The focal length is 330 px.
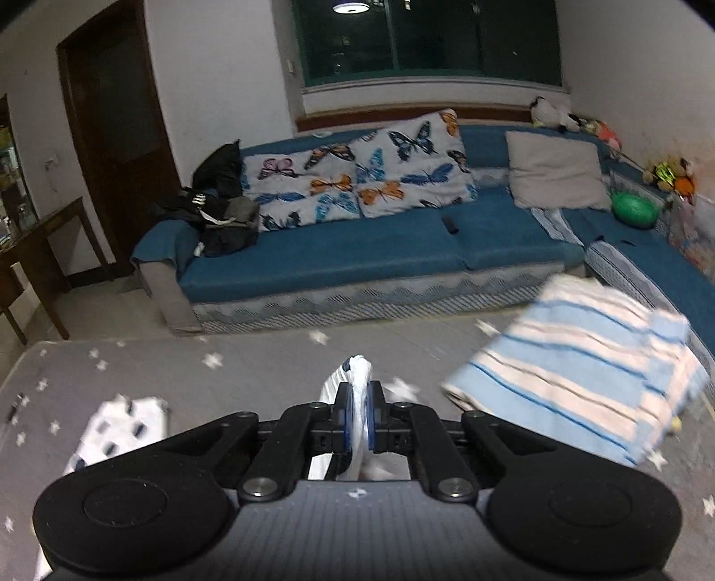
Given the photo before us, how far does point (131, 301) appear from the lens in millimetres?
1921

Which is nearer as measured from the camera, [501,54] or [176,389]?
[176,389]

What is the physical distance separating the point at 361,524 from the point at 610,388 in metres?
0.27

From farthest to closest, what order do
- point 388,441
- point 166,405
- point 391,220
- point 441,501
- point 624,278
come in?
1. point 391,220
2. point 624,278
3. point 166,405
4. point 388,441
5. point 441,501

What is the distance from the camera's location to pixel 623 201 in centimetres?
117.3

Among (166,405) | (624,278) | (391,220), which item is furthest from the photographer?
(391,220)

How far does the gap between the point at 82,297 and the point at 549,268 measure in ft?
10.72

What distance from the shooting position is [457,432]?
87 mm

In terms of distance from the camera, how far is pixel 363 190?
1533 millimetres

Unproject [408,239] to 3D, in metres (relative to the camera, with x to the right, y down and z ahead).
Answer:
(0.200, -0.274, 1.267)

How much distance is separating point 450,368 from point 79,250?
307.1 cm

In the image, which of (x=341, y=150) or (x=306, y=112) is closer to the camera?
(x=341, y=150)

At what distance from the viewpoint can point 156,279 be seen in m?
1.20

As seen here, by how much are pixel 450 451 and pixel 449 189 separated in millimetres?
1622

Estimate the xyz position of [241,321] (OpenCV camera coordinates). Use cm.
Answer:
(-46.3, 4.7, 127.7)

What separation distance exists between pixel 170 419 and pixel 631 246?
1580 mm

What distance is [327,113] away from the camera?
6.035ft

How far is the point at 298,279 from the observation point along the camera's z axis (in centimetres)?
117.0

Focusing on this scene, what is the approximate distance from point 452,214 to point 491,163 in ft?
1.49

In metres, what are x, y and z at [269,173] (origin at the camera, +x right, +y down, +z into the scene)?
(-0.449, -0.696, 1.560)

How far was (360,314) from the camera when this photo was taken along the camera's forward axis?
4.108 feet

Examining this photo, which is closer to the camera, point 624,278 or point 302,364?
point 302,364

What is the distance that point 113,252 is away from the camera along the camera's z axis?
2.11m
